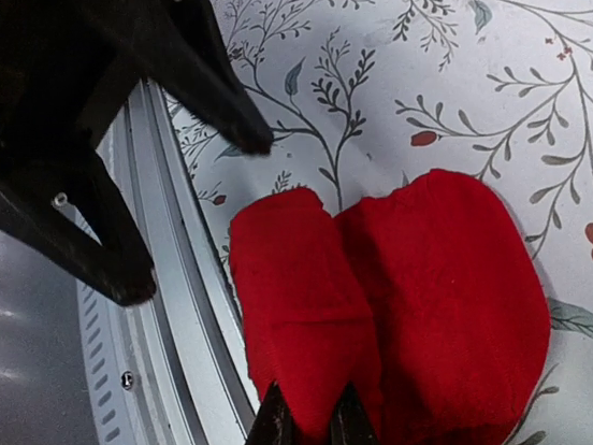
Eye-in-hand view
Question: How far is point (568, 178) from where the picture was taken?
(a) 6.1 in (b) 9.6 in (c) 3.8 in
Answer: c

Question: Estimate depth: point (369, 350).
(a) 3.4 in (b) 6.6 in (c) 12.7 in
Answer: a

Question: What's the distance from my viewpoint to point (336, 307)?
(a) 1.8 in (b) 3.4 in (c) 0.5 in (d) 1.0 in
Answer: b

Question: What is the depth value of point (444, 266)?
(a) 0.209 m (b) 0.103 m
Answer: b

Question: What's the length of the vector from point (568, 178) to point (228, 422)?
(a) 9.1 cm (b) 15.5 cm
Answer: b

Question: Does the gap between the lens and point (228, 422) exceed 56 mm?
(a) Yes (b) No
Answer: a

